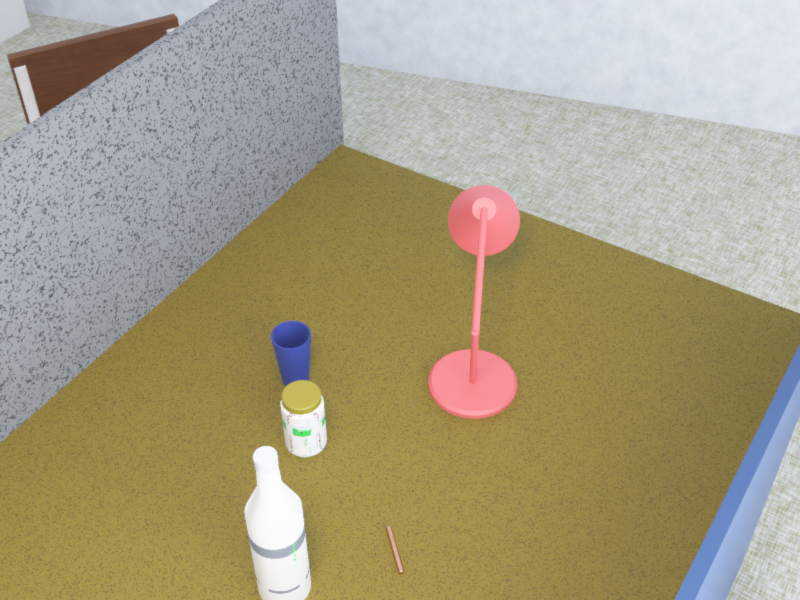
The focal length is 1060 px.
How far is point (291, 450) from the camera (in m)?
1.70
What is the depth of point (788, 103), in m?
3.65
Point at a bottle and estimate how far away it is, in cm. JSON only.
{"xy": [277, 533], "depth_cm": 137.9}
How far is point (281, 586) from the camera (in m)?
1.47
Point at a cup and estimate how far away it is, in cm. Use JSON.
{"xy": [292, 350], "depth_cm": 172.7}
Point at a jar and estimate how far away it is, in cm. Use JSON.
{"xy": [303, 418], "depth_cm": 163.1}
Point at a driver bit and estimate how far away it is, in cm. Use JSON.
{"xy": [394, 550], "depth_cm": 156.4}
